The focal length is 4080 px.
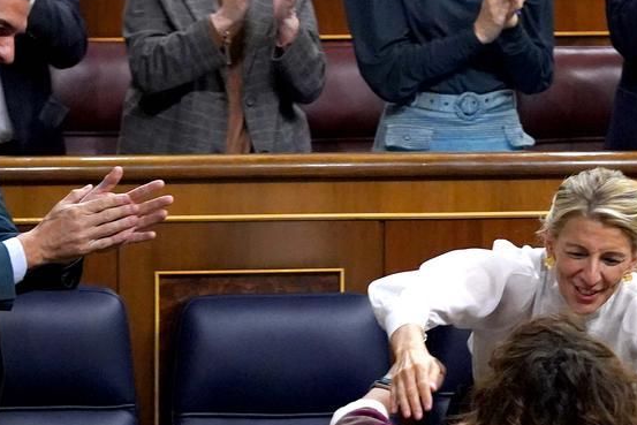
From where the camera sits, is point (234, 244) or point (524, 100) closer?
point (234, 244)

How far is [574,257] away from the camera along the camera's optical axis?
4880mm

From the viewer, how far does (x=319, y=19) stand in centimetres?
810

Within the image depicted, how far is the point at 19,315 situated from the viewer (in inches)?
225

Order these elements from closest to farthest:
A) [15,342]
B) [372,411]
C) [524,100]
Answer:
[372,411], [15,342], [524,100]

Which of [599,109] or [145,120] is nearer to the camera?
[145,120]

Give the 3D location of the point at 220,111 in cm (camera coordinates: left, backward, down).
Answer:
(16, -654, -16)

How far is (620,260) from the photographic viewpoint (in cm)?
487

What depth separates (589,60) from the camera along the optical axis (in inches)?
314

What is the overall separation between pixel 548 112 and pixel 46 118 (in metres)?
1.38

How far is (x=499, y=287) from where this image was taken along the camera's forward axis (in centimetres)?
512

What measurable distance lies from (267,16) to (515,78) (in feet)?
1.36

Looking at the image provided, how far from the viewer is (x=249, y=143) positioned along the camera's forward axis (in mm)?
6608

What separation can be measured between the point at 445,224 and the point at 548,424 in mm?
2217

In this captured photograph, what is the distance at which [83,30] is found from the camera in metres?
6.61

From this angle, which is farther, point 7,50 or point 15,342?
point 15,342

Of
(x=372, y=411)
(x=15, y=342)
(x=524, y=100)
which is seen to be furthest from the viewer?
(x=524, y=100)

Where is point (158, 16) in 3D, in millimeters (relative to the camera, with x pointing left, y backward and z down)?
(258, -6576, -315)

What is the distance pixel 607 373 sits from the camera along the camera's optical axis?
13.4 ft

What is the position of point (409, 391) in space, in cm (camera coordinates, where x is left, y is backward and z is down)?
(-10, -463, 20)

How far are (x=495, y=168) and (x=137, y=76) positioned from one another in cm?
65

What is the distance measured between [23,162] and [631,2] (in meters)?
1.03

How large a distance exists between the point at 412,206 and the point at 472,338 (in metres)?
0.91
